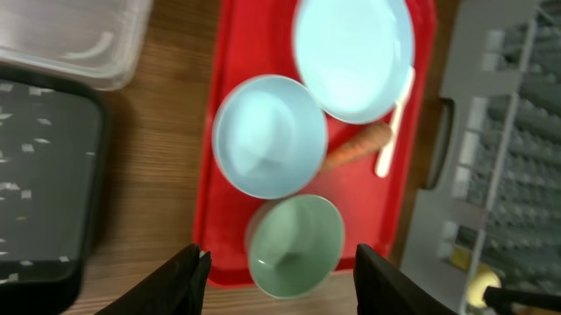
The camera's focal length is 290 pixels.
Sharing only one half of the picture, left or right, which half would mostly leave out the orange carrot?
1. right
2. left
2
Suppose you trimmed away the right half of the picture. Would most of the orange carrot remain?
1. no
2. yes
1
